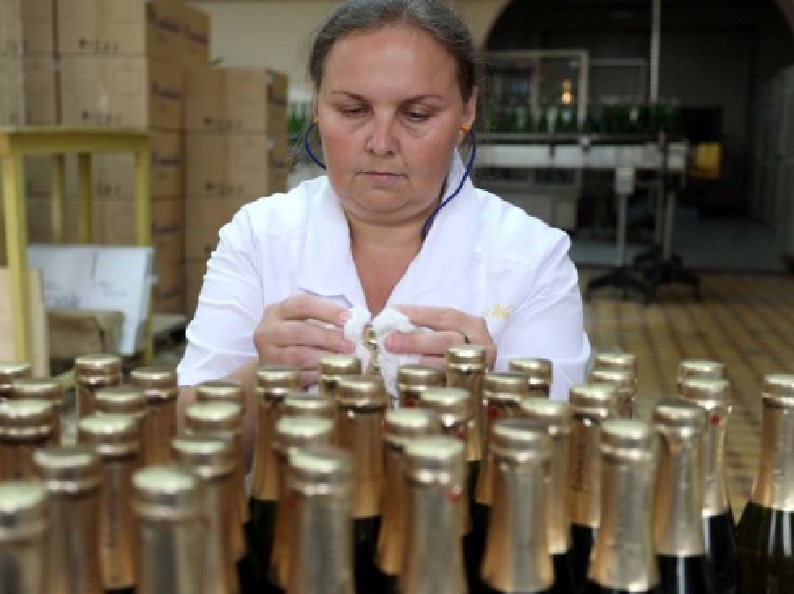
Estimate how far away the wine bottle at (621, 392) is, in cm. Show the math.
Opposite edges: (591, 369), (633, 417)
True span ~ 4.1 cm
Span in the image = sqrt((633 - 591)**2 + (417 - 369)**2) = 64 px
Focal length ~ 950 px
Distance from the camera = focal length * true span / span in the image = 950 * 4.1 / 64 = 60.9 cm
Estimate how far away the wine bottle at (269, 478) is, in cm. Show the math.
Opposite edges: (279, 366), (260, 562)
True span ~ 12.9 cm
Span in the image = sqrt((279 - 260)**2 + (562 - 366)**2) = 197 px
Distance from the camera = focal length * true span / span in the image = 950 * 12.9 / 197 = 62.2 cm
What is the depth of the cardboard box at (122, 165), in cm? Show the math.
Opposite edges: (92, 164), (184, 164)
True span ~ 40.1 cm
Span in the image = 184 - 92 = 92 px
Distance from the camera = focal length * true span / span in the image = 950 * 40.1 / 92 = 414.1 cm
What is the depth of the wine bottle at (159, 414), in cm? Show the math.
Opposite edges: (150, 365), (168, 461)
True span ~ 6.0 cm
Span in the image = sqrt((168 - 150)**2 + (461 - 365)**2) = 98 px
Distance from the camera = focal length * true span / span in the image = 950 * 6.0 / 98 = 58.2 cm
